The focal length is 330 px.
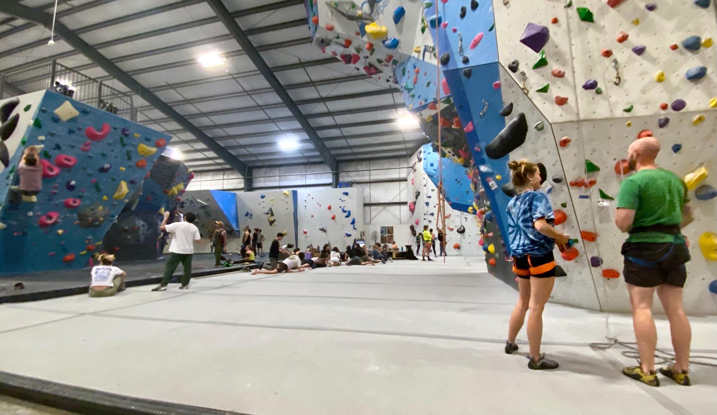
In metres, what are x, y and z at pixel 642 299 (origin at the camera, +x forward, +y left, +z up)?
(1.58, -1.36, -0.44)

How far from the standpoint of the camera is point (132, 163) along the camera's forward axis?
6.95 m

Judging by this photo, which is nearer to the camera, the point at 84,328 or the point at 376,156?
the point at 84,328

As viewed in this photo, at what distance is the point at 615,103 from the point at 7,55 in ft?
58.5

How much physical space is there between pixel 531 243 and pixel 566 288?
1847 mm

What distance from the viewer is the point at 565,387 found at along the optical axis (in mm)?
1491

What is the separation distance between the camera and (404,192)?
19.8 m

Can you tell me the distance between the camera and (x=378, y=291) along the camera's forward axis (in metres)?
4.33

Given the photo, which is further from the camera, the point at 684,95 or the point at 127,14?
the point at 127,14

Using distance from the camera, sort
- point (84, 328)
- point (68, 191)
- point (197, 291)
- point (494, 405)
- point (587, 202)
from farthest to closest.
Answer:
point (68, 191) → point (197, 291) → point (587, 202) → point (84, 328) → point (494, 405)

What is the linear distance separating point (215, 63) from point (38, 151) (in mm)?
8728

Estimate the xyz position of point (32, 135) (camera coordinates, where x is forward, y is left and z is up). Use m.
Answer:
(5.30, 5.24, 1.15)

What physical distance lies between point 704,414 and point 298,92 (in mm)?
15143

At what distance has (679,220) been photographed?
1.56m

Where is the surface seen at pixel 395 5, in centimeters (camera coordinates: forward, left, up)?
(461, -51, 282)

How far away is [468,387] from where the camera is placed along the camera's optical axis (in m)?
1.49

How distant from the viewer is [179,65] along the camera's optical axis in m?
13.1

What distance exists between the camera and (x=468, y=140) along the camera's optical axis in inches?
153

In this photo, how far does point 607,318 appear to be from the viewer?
269 cm

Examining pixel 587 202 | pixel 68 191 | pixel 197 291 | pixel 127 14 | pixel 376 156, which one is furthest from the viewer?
pixel 376 156

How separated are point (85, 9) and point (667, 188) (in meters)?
15.2

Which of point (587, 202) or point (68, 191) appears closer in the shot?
point (587, 202)

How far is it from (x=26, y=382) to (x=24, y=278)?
196 inches
